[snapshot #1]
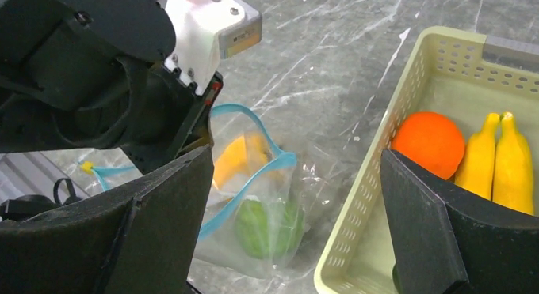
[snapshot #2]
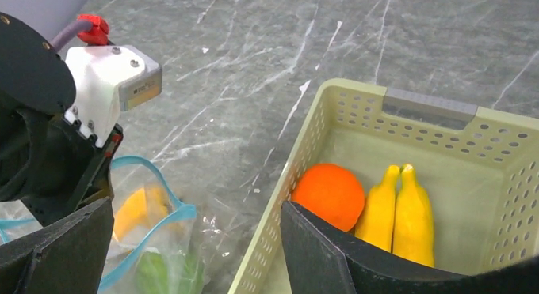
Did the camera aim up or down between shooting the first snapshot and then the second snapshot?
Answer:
Up
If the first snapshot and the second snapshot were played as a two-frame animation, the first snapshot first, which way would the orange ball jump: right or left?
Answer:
Left
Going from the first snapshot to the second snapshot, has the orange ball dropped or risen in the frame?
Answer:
Dropped
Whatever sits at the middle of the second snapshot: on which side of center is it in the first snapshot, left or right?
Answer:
Right
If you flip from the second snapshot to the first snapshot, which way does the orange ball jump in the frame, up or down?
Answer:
Up
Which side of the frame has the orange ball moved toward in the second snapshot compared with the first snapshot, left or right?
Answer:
Left
